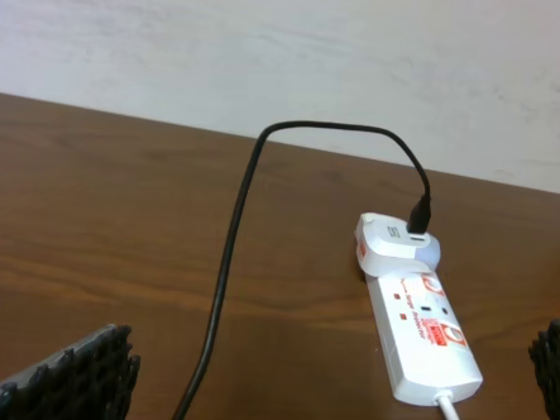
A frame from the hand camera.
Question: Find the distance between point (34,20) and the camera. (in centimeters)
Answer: Close to 54.6 centimeters.

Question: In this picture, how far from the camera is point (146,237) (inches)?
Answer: Depth: 15.2 inches.

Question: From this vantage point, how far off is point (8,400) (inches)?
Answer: About 2.7 inches.

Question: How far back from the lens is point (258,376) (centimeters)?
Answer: 27.7 centimeters or so.

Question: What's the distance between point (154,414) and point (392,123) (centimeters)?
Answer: 49.2 centimeters or so.

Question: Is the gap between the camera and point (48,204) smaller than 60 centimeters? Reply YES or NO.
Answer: YES

